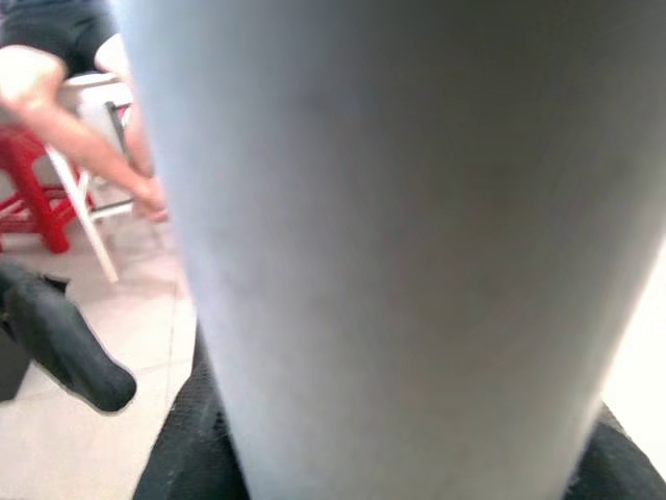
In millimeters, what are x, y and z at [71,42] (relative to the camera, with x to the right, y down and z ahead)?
(-549, -423, 880)

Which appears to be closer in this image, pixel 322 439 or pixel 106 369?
pixel 322 439

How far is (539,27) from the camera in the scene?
0.122 feet

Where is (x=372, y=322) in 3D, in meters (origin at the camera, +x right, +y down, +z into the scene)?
(0.005, 0.009, 0.050)

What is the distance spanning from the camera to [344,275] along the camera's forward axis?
1.89 inches

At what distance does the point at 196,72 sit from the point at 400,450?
5.5 cm

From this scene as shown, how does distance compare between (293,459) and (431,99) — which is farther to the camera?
(293,459)

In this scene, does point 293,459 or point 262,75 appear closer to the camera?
point 262,75

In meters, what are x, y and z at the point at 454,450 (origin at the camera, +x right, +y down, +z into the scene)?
(0.017, 0.029, 0.060)

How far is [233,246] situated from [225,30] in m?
0.023

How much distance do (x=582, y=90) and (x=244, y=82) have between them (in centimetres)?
3.3

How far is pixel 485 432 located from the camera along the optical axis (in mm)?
58

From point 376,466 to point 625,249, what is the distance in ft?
0.146

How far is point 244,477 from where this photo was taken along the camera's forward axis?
68mm

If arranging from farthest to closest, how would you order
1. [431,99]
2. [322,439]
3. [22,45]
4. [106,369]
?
[22,45] → [106,369] → [322,439] → [431,99]

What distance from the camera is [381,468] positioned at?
0.203 ft

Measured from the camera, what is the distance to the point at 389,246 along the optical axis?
46mm

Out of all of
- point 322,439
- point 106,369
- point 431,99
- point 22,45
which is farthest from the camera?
point 22,45

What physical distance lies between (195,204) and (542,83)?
0.130 feet

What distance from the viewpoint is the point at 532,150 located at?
0.041 meters

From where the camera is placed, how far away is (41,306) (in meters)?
0.182

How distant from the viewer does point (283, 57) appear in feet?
0.133
